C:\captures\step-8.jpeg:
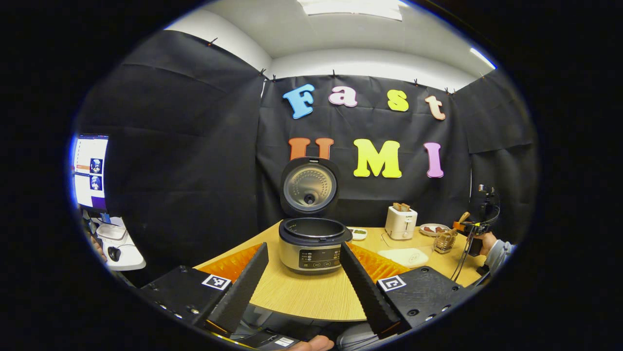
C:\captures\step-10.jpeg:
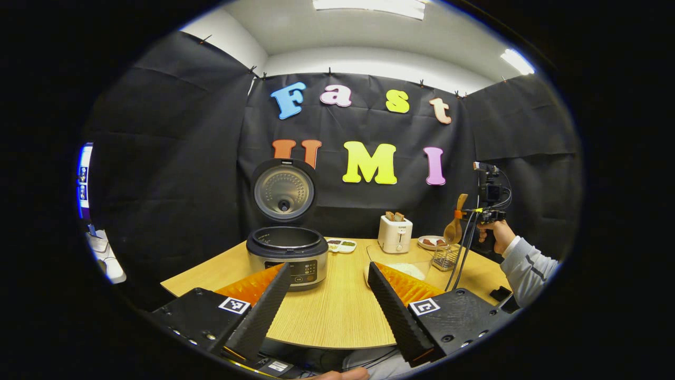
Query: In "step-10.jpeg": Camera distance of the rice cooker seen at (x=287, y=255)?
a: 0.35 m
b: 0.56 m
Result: a
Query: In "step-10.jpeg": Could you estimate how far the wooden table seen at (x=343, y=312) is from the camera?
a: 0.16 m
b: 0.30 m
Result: b
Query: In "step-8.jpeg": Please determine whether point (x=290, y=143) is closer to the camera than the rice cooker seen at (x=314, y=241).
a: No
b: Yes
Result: a
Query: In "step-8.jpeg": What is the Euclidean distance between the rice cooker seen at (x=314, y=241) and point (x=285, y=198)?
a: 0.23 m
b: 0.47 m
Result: a
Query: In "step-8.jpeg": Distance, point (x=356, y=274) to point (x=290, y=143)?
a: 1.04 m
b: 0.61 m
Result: a
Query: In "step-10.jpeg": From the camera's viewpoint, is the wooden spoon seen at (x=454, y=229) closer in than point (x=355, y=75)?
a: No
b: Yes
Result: b
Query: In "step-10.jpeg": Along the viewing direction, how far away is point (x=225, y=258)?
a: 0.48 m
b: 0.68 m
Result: a
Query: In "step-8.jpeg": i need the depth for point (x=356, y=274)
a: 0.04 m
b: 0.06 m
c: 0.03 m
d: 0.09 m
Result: d
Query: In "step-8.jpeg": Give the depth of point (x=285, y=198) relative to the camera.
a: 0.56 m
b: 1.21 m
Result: a
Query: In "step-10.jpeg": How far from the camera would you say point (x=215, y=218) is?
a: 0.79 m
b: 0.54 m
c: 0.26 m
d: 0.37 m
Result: a
